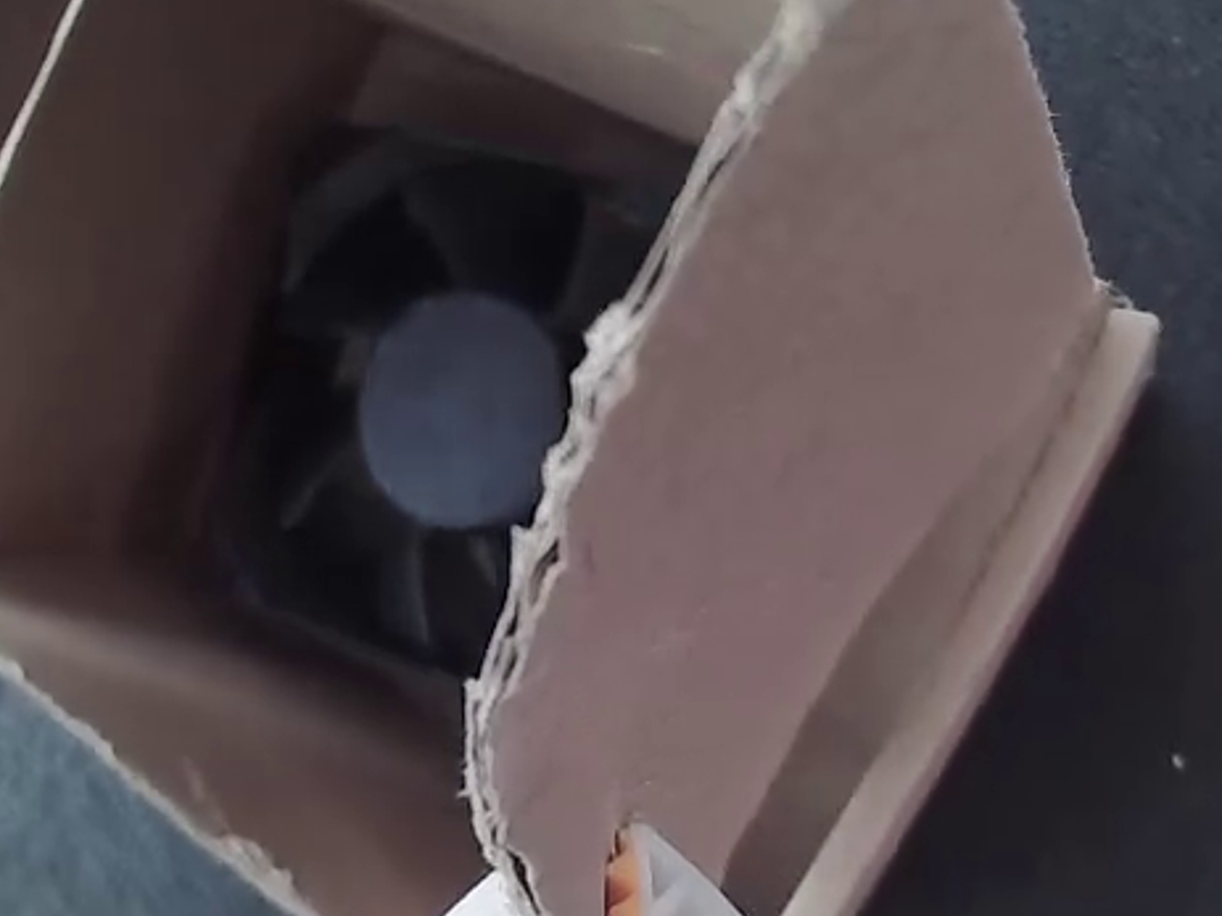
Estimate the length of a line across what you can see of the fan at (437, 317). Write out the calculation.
Real size ≈ 10.1 cm
Edges: (322, 622), (499, 153)
Size in pixels = √((499 - 322)² + (622 - 153)²) = 501 px
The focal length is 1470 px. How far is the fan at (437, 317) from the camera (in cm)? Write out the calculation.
Distance = focal length · real size / size in pixels = 1470 · 10.1 / 501 = 29.6 cm
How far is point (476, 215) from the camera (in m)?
0.268
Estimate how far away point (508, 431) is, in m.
0.265
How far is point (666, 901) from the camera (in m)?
0.137
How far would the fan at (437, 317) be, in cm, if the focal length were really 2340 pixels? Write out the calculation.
Distance = focal length · real size / size in pixels = 2340 · 10.1 / 501 = 47.2 cm
